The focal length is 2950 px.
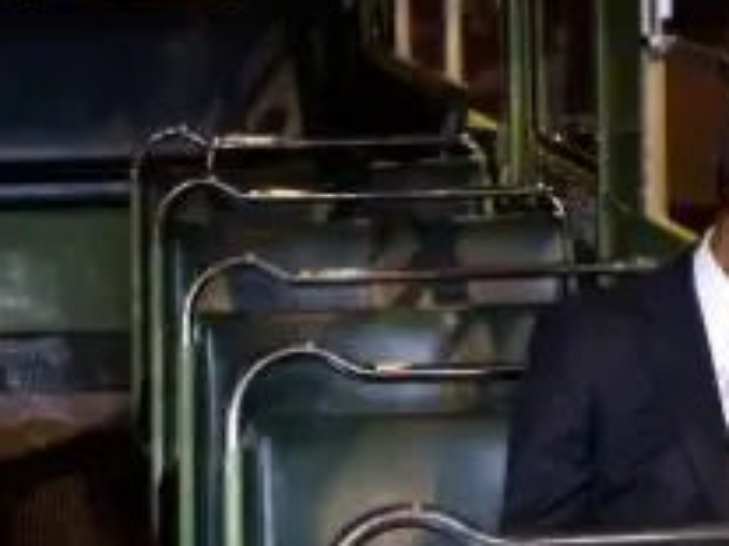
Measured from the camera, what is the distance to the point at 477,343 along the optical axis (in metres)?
4.57

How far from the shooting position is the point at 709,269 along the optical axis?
3245 mm

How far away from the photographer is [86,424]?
7.95 metres

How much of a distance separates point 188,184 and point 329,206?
485 mm

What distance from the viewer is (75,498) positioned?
279 inches

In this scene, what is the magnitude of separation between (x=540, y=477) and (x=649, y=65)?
2335 mm

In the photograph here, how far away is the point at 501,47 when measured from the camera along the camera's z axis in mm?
7001

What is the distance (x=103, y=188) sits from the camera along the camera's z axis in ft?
27.6

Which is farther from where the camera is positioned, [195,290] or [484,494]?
[195,290]

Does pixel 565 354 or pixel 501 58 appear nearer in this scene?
pixel 565 354

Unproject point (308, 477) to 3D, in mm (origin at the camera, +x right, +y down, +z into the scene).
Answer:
(-69, 250, 3619)

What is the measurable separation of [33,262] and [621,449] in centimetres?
532

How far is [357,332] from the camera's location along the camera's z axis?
4.55m

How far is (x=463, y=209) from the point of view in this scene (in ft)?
21.0

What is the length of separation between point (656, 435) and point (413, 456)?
581mm

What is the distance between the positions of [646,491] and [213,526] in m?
1.17

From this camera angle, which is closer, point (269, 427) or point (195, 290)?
point (269, 427)

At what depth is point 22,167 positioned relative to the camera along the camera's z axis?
28.7ft

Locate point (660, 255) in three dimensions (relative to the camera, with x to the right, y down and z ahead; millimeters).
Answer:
(533, -32, 5370)

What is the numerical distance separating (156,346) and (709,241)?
252cm

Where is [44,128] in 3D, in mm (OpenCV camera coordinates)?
(-978, -441, 8983)

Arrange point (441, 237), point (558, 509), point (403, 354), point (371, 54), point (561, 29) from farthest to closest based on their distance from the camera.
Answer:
point (371, 54) → point (561, 29) → point (441, 237) → point (403, 354) → point (558, 509)

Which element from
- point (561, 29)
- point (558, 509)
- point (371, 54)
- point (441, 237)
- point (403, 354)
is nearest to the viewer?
point (558, 509)
